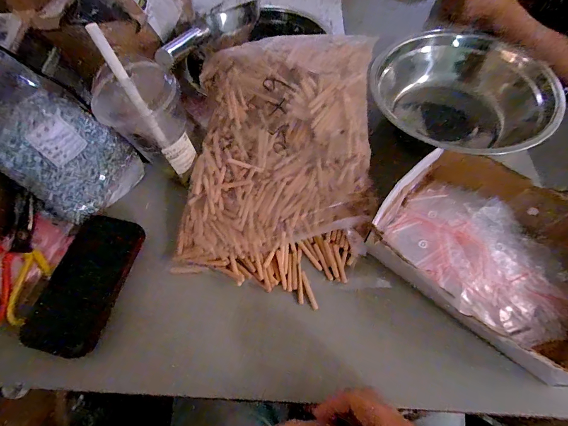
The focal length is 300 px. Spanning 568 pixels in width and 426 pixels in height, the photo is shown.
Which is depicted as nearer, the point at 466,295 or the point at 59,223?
the point at 466,295

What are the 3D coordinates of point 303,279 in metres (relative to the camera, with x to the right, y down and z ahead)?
(0.024, 0.082, 0.375)

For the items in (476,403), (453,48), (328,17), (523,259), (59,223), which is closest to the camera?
(476,403)

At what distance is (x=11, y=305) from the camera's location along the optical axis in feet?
1.220

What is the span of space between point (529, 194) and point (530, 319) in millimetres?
147

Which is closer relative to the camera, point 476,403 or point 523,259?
point 476,403

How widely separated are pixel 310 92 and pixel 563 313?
385mm

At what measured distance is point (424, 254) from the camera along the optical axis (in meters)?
0.372

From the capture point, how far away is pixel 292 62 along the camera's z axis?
0.383m

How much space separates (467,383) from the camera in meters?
0.325

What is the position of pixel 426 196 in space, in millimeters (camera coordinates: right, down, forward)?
(192, -23, 408)

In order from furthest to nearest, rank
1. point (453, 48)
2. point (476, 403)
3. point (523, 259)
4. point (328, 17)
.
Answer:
point (328, 17) → point (453, 48) → point (523, 259) → point (476, 403)

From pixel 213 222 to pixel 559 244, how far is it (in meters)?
0.421

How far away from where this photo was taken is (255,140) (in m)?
0.402

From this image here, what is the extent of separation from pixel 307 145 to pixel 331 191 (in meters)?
0.069

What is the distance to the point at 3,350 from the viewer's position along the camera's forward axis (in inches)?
14.91

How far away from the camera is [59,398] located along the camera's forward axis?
420 mm

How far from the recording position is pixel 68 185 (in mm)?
378

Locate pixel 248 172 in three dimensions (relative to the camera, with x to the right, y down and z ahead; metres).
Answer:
(-0.048, -0.054, 0.405)

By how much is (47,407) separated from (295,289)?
1.236 ft

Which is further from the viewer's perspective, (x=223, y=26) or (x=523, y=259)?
(x=223, y=26)

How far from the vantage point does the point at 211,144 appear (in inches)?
15.82

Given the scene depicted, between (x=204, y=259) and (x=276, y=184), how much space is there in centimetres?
13.6
